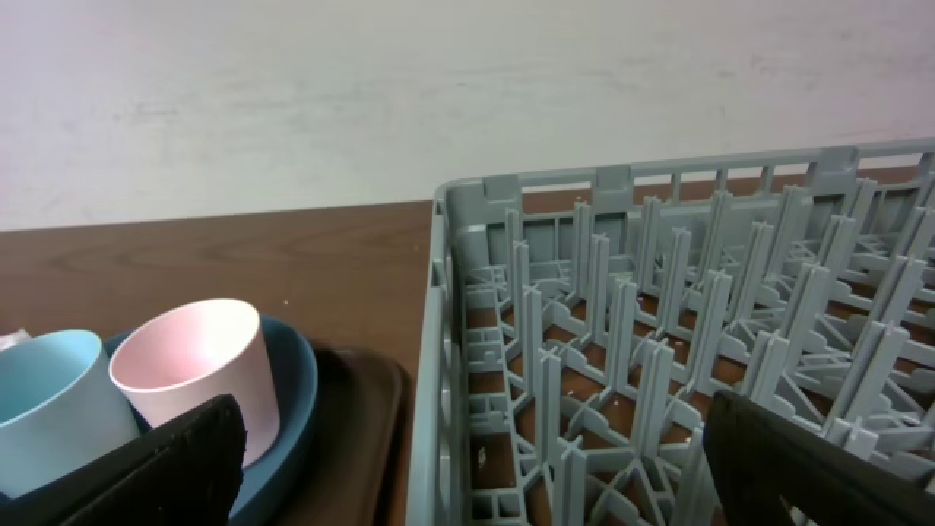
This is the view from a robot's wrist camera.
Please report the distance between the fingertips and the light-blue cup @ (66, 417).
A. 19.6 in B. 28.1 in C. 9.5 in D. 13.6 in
C. 9.5 in
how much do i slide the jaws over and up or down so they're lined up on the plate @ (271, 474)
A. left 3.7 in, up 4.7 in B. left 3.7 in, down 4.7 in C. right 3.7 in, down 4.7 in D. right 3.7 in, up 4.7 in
B. left 3.7 in, down 4.7 in
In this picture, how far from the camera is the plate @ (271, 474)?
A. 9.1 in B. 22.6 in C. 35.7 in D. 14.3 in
A. 9.1 in
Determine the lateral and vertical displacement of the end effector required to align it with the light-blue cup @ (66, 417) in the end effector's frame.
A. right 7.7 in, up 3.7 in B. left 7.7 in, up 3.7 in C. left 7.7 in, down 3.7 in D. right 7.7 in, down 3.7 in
C. left 7.7 in, down 3.7 in
